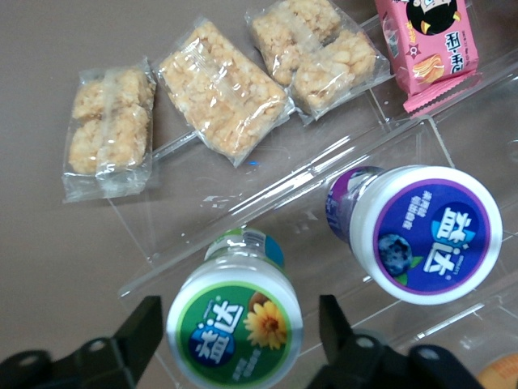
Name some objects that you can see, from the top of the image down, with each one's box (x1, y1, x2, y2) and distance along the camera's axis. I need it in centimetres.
- pink snack package: [376, 0, 478, 113]; 21.2 cm
- clear plastic tray: [112, 0, 518, 387]; 28.7 cm
- wrapped rice snack: [246, 0, 390, 124]; 22.6 cm
- wrapped rice snack: [155, 19, 294, 167]; 24.1 cm
- wrapped rice snack: [62, 60, 155, 202]; 23.7 cm

